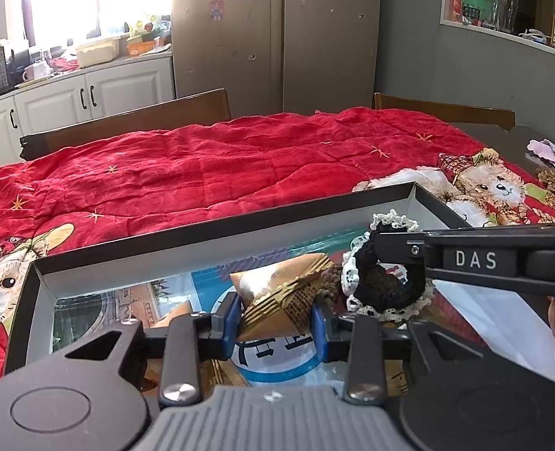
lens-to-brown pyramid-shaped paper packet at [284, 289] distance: 5.4 in
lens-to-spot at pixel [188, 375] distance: 2.7 in
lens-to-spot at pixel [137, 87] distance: 54.7 in
